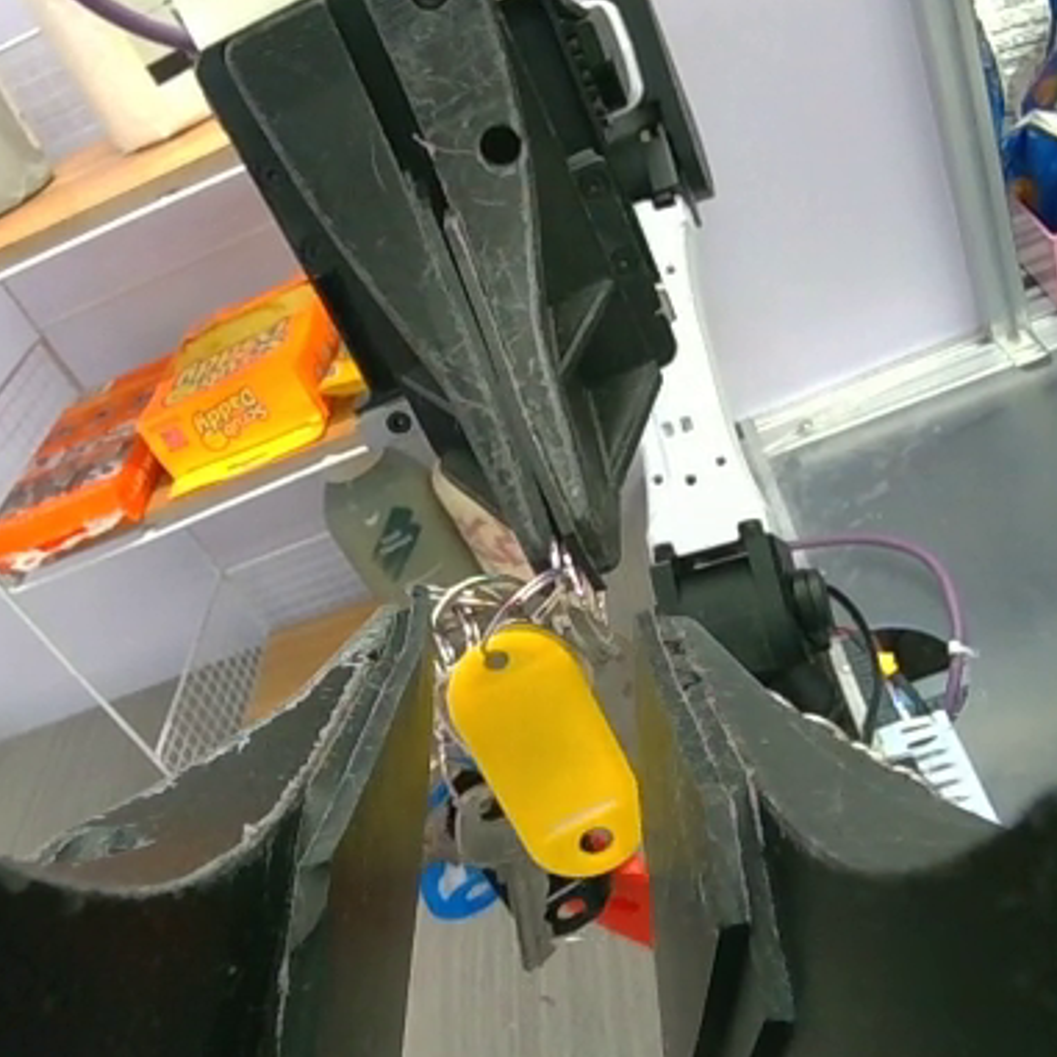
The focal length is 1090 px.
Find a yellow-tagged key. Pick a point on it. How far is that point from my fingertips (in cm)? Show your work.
Where the fingertips would meet: pixel (538, 635), depth ≈ 14.9 cm
Yellow-tagged key: pixel (525, 711), depth ≈ 16.9 cm
Forward = object depth − fingertip depth = 16.9 − 14.9 = 2.0 cm
Right of the fingertips ≈ -0.2 cm
Down from the fingertips ≈ 1.4 cm
Total distance = √(forward² + right² + down²) = √(2.0² + (-0.2)² + 1.4²) = 2.4 cm
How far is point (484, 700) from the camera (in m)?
0.17
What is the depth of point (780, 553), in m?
0.55
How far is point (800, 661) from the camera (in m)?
0.55
